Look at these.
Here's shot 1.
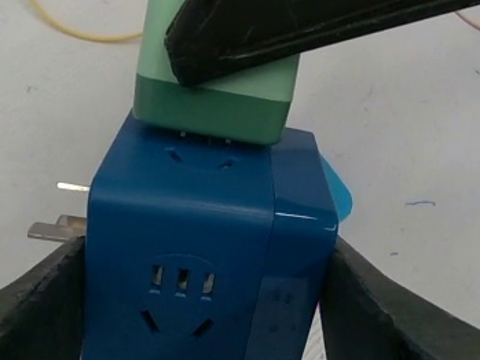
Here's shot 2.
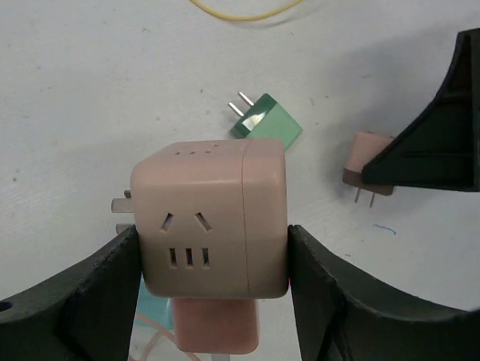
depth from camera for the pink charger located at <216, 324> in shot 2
15.3 cm.

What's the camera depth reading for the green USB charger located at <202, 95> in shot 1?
13.3 cm.

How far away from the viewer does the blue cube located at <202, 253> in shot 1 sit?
12.5 cm.

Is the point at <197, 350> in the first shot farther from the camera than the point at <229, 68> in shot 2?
No.

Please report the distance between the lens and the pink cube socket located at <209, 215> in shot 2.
12.7 cm.

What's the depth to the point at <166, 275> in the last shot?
13.3 cm.

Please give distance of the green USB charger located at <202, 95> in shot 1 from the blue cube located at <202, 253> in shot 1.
3.9 cm.

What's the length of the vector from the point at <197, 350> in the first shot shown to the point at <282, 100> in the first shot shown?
6.6 cm.

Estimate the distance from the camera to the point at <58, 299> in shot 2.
7.9 cm.

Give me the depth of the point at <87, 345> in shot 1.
13.4 cm.

